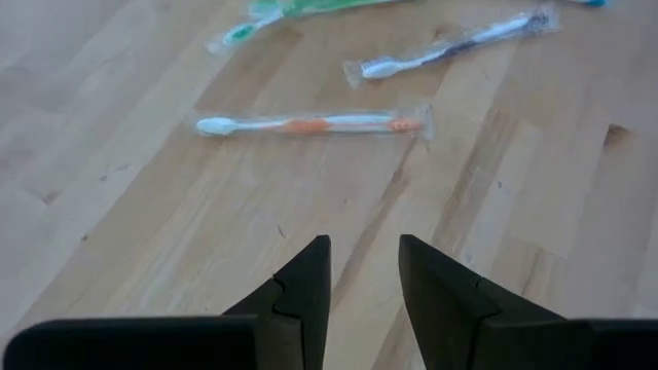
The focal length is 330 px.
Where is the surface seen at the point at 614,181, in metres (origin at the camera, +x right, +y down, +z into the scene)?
(0.223, -0.005, 0.259)

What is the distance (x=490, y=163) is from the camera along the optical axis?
26.8 cm

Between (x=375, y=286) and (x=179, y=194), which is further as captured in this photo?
(x=179, y=194)

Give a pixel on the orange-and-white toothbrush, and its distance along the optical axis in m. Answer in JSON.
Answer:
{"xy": [307, 125], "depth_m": 0.285}

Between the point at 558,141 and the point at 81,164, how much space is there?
40.1 centimetres

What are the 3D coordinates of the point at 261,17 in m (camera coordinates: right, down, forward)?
(-0.070, -0.170, 0.331)

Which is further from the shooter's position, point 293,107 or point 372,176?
point 293,107

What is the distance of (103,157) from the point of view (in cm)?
28.2

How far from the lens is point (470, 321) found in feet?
0.200

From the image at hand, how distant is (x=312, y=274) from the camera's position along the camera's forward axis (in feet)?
0.250

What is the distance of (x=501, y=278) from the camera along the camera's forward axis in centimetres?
23.7

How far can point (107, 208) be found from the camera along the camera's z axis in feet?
0.872

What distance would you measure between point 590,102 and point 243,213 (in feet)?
1.013

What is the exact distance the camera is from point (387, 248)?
247mm

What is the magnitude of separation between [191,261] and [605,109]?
1.187 ft

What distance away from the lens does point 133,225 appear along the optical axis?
0.852 ft

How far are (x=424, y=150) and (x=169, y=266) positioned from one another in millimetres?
219

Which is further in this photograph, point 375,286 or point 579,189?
point 579,189
